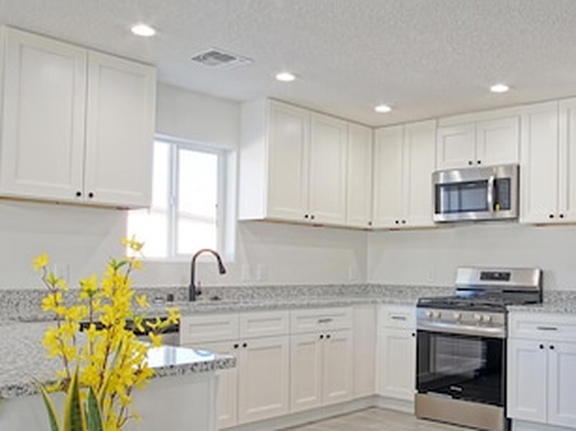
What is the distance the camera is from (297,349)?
15.3 feet

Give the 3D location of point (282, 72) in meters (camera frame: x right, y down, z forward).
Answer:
(-0.02, -0.91, 4.28)

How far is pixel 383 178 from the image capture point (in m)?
5.64

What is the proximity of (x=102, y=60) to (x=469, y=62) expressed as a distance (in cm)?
215

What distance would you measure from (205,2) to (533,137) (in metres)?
2.61

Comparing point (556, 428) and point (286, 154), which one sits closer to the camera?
point (556, 428)

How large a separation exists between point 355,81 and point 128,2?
1.63 metres

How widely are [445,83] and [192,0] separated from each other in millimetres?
1857

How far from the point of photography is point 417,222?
5.35 metres

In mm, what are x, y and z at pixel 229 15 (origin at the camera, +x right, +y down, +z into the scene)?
(-272, -983, 3390)

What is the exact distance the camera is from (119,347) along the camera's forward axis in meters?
1.44

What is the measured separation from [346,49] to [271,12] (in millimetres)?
627

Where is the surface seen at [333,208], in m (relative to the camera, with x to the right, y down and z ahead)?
(0.38, -0.05, 5.34)

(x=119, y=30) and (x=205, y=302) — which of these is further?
(x=205, y=302)

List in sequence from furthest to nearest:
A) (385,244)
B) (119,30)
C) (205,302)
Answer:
(385,244) → (205,302) → (119,30)

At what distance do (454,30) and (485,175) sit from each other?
1.70m

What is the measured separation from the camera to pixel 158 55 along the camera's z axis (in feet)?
13.4

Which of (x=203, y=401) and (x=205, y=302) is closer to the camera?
(x=203, y=401)

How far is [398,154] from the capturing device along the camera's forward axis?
5.54 meters

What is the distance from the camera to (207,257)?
4.95 m

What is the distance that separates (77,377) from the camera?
1373mm

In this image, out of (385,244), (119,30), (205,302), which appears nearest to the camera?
(119,30)

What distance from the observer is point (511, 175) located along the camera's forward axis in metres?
4.68
